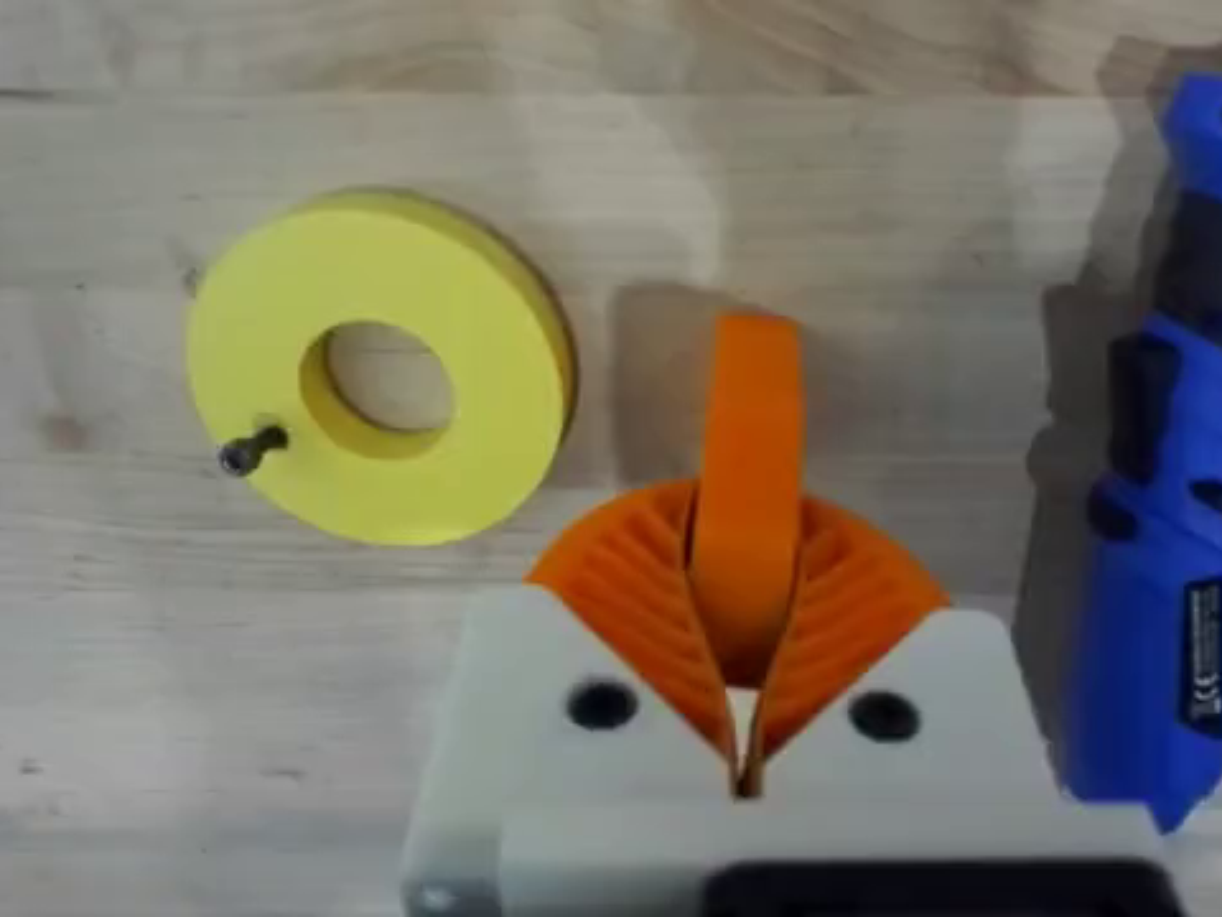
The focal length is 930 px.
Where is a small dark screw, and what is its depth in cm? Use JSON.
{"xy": [248, 457], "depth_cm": 21.7}
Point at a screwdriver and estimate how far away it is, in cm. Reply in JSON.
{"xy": [1215, 436], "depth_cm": 20.8}
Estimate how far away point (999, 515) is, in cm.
26.2
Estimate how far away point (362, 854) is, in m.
0.327
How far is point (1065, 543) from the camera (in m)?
0.266
